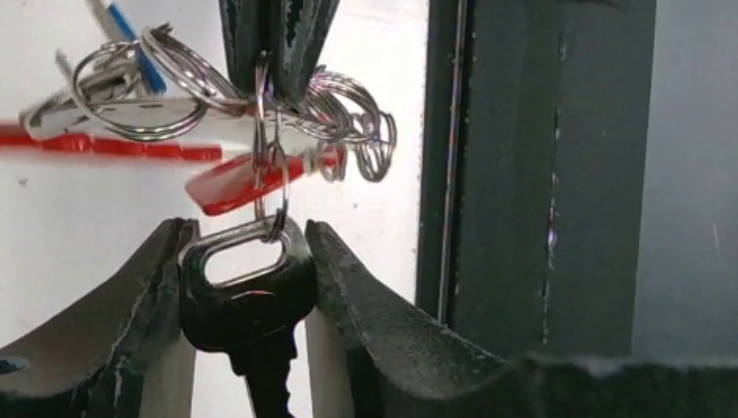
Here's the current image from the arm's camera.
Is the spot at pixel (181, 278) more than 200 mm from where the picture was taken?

no

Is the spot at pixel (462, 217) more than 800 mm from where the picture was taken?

no

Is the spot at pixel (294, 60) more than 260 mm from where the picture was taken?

no

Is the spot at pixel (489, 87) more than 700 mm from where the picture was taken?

no

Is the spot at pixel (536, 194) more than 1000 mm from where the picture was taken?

no

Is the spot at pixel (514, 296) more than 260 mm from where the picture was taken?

yes

